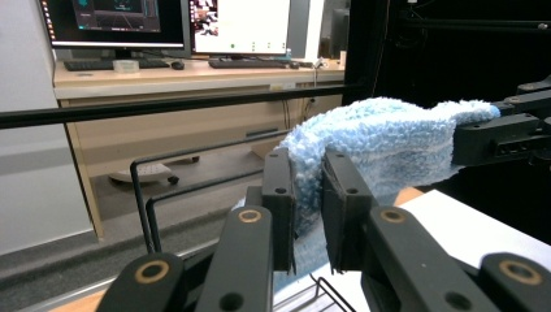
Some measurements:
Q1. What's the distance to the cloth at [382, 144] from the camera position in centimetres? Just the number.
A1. 11.6

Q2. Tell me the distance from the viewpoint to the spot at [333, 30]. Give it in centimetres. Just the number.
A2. 223.4

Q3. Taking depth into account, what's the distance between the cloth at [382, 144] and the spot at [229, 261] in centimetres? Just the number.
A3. 8.4

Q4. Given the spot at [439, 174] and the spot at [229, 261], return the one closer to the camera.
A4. spot at [229, 261]

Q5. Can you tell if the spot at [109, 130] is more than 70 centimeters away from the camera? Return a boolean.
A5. True

